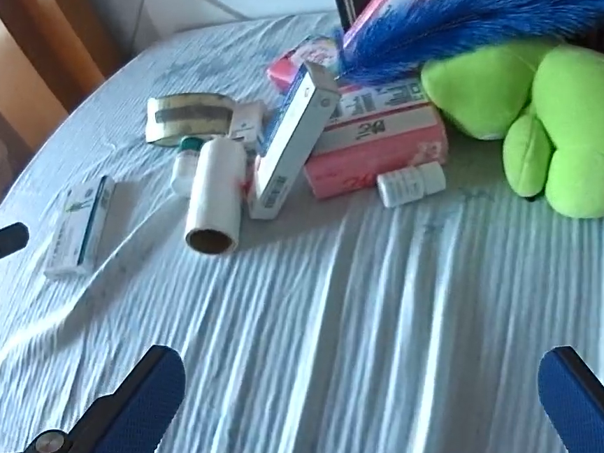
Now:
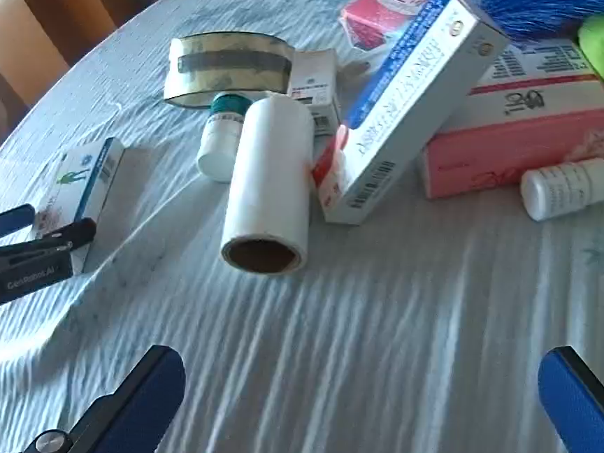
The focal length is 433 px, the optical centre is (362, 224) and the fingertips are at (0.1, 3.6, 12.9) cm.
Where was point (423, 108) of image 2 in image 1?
[295, 143]
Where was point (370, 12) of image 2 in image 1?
[285, 70]
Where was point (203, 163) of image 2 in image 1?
[174, 185]
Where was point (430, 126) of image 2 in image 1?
[303, 153]
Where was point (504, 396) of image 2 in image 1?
[359, 322]
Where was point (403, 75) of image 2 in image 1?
[284, 122]
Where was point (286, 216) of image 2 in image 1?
[225, 215]
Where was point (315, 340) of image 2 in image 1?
[243, 294]
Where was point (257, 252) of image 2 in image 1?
[207, 239]
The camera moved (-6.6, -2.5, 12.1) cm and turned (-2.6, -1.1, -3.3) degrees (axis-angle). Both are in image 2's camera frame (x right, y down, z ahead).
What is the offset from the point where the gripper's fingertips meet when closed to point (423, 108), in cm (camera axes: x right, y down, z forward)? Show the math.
Same point in image 1: (295, 143)
Lens distortion: small
Without the rotation = (295, 143) rotated by (2.6, 1.1, 3.3) degrees = (308, 119)
Shift in x = 308 - 423 = -115 px
Pixels from centre = 308 - 362 = -54 px
Depth = (focal length * move right - pixels from centre * move ahead) / shift = (433 * (-6.6) - (-54) * 12.1) / (-115) = (-2857.8 - (-653.4)) / (-115) = -2204.4 / (-115) = 19.2 cm
Right of the camera ≈ 2.8 cm
Down from the camera ≈ -5.3 cm
From the fingertips = (right, down, depth) - fingertips = (2.8, -5.3, 19.2) - (0.1, 3.6, 12.9) = (2.7, -8.9, 6.3) cm
Would closing now pinch that exact spot? no
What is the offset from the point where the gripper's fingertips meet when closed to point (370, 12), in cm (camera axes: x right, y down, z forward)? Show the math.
Same point in image 1: (285, 70)
Lens distortion: too large to triangulate
Depth by eye ≈ 28.7 cm
Right of the camera ≈ 0.6 cm
Down from the camera ≈ -15.4 cm
From the fingertips = (right, down, depth) - fingertips = (0.6, -15.4, 28.7) - (0.1, 3.6, 12.9) = (0.5, -19.0, 15.8) cm
Would closing now pinch that exact spot? no
